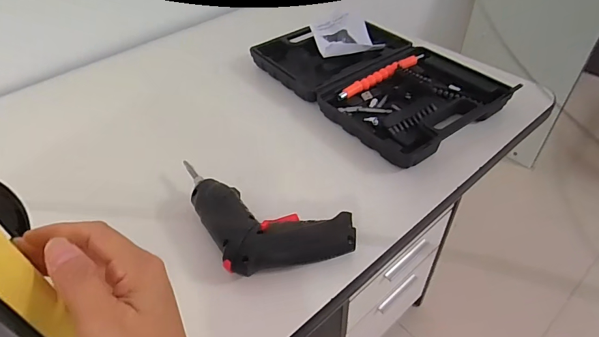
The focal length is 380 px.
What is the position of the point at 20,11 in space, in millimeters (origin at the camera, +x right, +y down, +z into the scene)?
(-445, -249, 612)

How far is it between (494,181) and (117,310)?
1547mm

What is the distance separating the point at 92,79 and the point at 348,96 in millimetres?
437

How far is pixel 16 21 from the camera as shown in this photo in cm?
60.8

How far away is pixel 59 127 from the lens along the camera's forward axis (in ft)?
1.849

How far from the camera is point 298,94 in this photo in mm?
565

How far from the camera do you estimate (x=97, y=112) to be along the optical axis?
59.8 cm

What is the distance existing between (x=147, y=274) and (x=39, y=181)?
0.313m

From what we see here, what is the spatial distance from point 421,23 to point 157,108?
1544 mm

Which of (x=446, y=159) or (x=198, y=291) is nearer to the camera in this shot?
(x=198, y=291)

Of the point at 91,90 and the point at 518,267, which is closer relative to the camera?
the point at 91,90

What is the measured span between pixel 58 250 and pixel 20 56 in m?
0.558

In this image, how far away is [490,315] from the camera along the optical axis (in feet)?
4.841

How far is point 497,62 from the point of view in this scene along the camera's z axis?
4.892ft

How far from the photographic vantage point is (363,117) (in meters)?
0.509

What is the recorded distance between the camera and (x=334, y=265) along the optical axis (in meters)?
0.368

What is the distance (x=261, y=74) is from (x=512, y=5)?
1.145 m

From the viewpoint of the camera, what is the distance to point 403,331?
3.664 feet

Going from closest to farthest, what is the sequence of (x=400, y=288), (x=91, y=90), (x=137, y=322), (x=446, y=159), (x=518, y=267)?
(x=137, y=322) → (x=446, y=159) → (x=91, y=90) → (x=400, y=288) → (x=518, y=267)

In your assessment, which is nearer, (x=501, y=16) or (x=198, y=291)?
(x=198, y=291)

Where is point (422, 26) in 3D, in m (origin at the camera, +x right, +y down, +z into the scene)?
(0.575, -0.664, 1.794)

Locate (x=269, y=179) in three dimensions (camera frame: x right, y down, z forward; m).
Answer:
(-0.036, 0.013, 0.456)

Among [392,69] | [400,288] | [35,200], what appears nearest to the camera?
[35,200]
